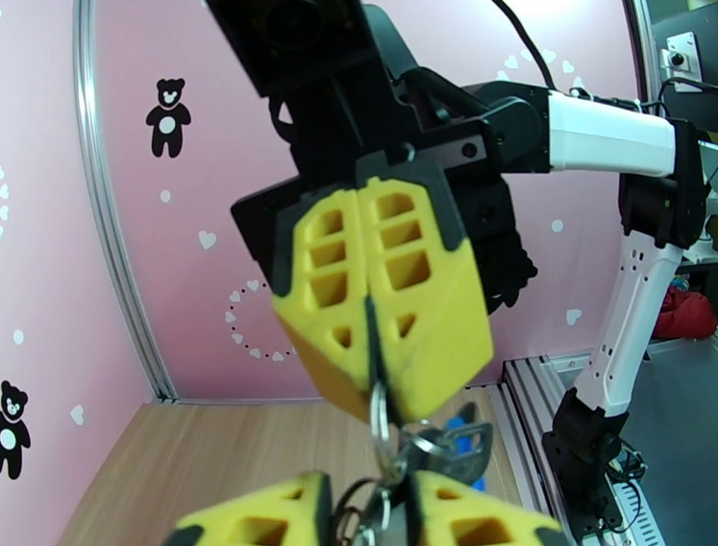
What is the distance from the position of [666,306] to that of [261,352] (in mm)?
871

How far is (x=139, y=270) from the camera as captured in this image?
2.359 ft

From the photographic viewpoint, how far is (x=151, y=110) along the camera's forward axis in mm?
614

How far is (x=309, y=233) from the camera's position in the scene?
10.8cm

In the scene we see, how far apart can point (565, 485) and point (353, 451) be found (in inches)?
12.54

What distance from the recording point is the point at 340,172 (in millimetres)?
140

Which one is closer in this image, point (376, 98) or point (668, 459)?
point (376, 98)

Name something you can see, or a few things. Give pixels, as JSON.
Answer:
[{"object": "hanging keys", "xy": [457, 447]}, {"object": "keyring", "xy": [380, 428]}]

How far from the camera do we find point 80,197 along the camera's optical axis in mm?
617

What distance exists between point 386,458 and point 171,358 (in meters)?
0.826

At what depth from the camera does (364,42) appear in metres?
0.101

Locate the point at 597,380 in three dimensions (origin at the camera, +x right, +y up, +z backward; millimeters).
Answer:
(262, -115, -372)

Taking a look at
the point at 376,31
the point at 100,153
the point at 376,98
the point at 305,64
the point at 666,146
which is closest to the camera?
the point at 305,64

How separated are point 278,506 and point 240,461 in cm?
57.9

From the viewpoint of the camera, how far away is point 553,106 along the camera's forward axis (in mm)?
216

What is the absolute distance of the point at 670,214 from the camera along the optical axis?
285mm

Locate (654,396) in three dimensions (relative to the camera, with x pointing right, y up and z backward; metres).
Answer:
(0.519, -0.211, -0.531)

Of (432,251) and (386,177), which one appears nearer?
(432,251)
